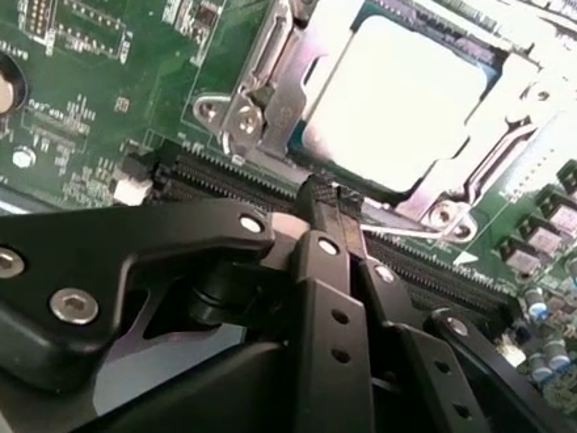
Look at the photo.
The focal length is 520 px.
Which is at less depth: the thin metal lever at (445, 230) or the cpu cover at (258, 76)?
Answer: cpu cover
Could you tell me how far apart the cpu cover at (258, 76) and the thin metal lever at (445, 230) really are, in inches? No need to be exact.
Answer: 3
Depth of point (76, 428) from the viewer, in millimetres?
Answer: 61
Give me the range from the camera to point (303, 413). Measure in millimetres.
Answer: 66
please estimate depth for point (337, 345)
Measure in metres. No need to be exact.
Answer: 0.08
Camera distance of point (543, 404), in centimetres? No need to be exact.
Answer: 10
